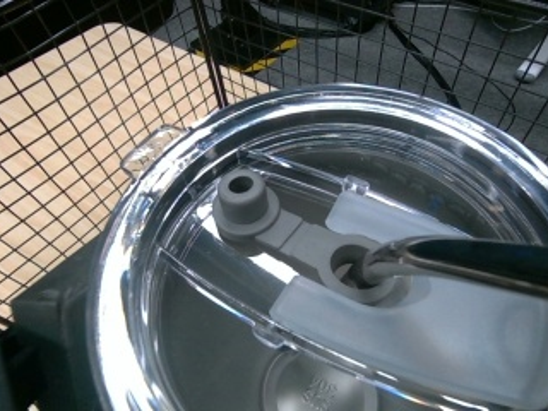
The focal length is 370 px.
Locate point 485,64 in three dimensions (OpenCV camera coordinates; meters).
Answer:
(0.779, -0.520, 1.305)

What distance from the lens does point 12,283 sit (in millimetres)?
278

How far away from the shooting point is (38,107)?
388 mm

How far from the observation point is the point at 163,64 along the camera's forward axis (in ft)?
1.327

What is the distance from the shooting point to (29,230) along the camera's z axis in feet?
1.021

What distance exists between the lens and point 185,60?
406 millimetres

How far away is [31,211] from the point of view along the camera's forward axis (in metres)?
0.326

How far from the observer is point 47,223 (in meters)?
0.321

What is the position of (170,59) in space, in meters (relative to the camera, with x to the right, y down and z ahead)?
(-0.111, -0.159, 0.412)

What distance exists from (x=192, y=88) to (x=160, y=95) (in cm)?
3.2

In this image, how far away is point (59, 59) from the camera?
0.429 m

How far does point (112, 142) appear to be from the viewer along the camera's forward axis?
1.075ft

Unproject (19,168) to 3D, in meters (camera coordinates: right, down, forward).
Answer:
(-0.221, -0.032, 0.342)
